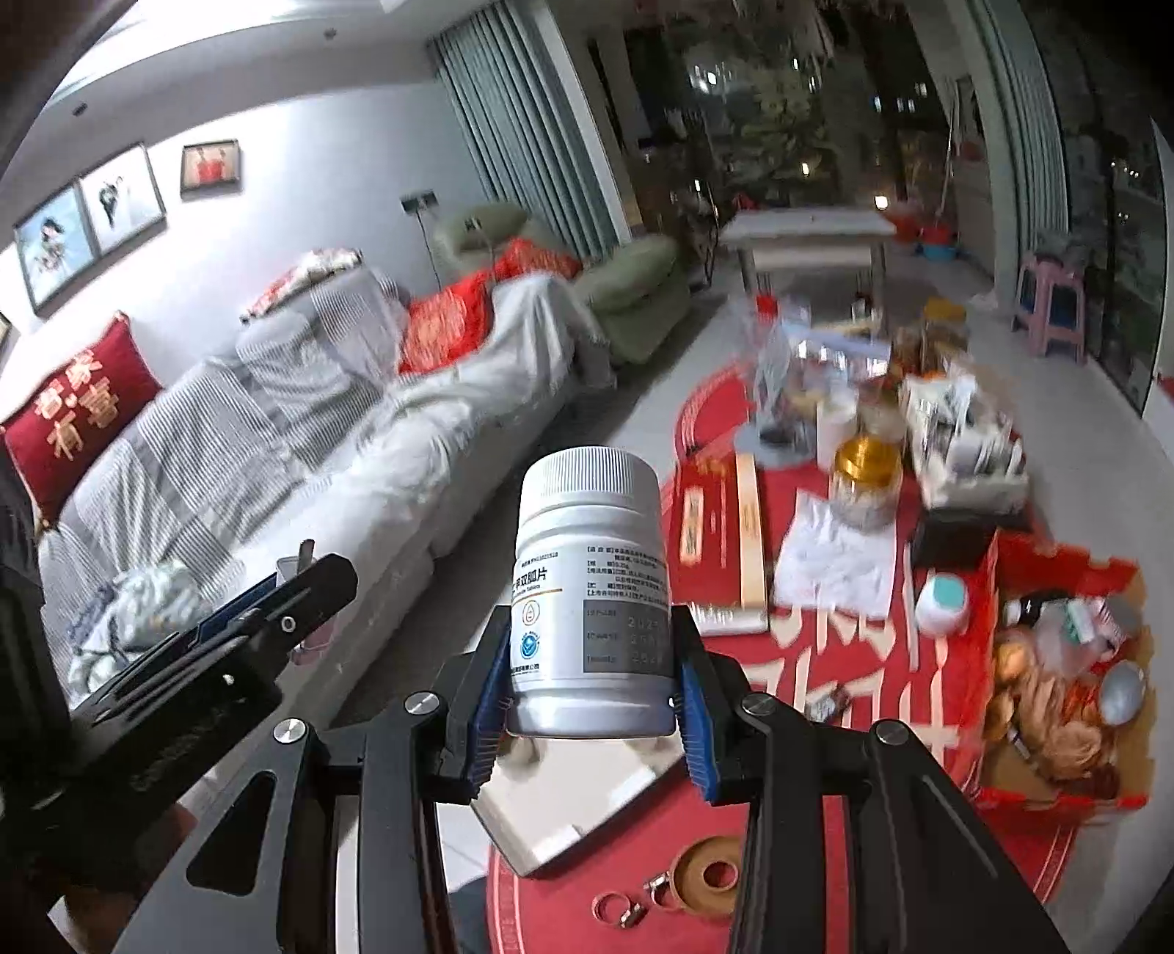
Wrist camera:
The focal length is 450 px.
Counting pixel rows from the top of the image, which of the white pill bottle located at (588, 614) or the brown tape roll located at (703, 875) has the lower row index?
(1) the white pill bottle
(2) the brown tape roll
=> 1
If the camera were focused on the brown tape roll, would switching to the white pill bottle located at (588, 614) mean focusing farther away?
(1) yes
(2) no
=> 2
If a horizontal line swept up the image from its bottom edge, which would it touch first, the brown tape roll or the white pill bottle located at (588, 614)?
(1) the brown tape roll
(2) the white pill bottle
=> 1
